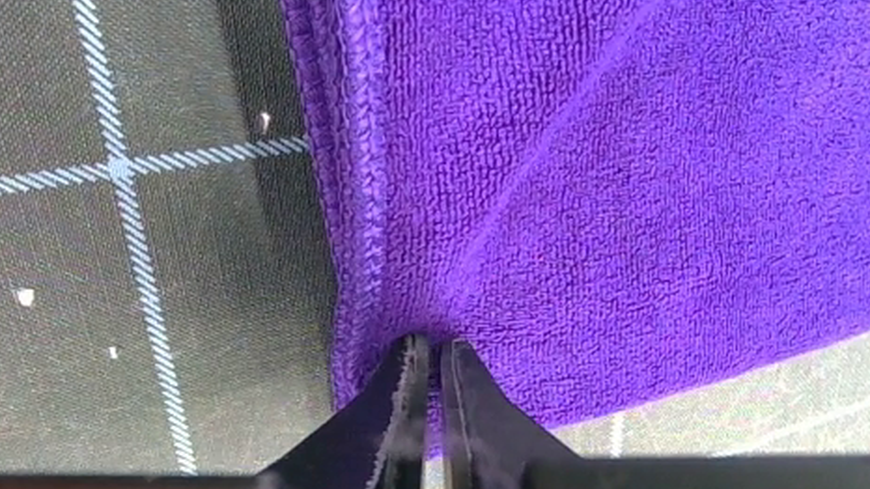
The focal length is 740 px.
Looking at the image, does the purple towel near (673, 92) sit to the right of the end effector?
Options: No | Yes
Yes

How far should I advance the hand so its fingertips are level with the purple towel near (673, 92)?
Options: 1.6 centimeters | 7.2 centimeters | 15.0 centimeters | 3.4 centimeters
3.4 centimeters

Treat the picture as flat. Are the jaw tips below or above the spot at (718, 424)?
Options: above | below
above

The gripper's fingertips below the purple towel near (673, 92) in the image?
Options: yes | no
yes

